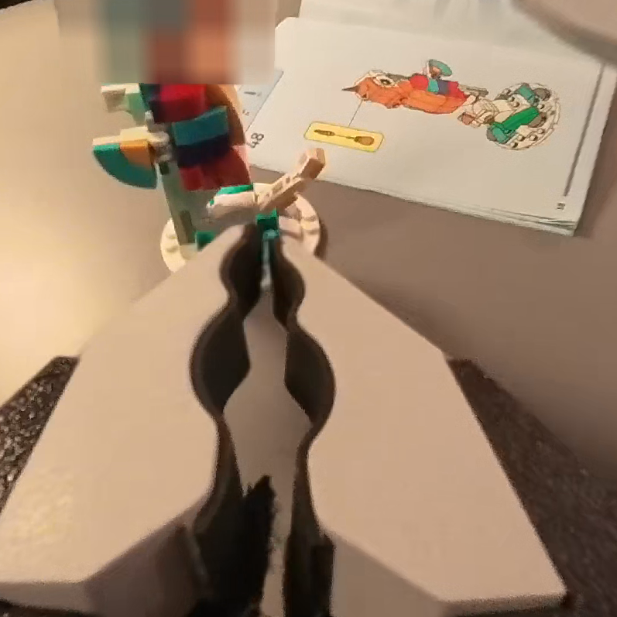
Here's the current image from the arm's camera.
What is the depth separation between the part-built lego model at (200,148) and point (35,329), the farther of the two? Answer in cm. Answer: 3.7 cm.
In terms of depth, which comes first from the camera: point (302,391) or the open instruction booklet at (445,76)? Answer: Point (302,391).
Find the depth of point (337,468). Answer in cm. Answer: 7.9 cm.
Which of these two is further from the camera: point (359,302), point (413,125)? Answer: Point (413,125).
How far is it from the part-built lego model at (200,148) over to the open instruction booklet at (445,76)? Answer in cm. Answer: 16.3 cm.
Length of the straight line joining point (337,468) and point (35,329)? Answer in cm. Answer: 18.0 cm.
